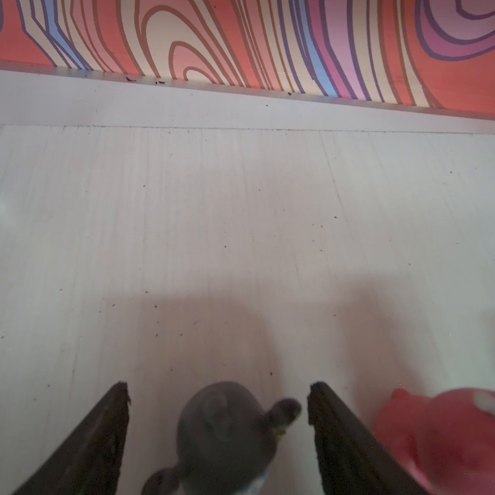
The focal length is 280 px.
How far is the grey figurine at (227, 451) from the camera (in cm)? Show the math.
Real size: about 2.7 cm
Edges: (177, 426), (267, 472)
Size in pixels = sqrt((267 - 177)^2 + (472 - 426)^2) = 101 px
Depth = focal length * real size / size in pixels = 280 * 2.7 / 101 = 7.5 cm
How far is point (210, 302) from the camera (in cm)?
12.9
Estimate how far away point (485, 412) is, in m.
0.073
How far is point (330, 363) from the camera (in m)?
0.122
